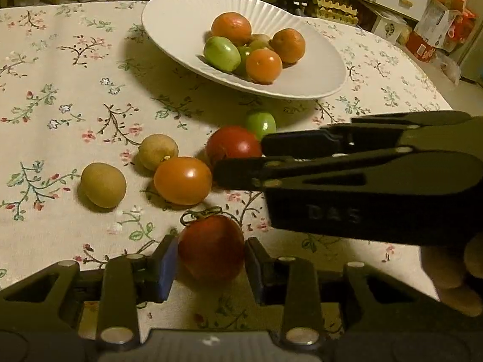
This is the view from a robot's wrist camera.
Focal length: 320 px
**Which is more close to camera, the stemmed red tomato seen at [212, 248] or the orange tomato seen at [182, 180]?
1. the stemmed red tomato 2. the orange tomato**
1. the stemmed red tomato

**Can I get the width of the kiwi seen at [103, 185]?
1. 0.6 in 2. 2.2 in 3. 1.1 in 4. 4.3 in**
3. 1.1 in

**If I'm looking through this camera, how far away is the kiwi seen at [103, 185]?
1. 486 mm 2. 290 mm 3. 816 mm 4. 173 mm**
4. 173 mm

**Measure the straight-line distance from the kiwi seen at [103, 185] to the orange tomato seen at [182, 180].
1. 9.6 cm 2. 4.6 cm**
2. 4.6 cm

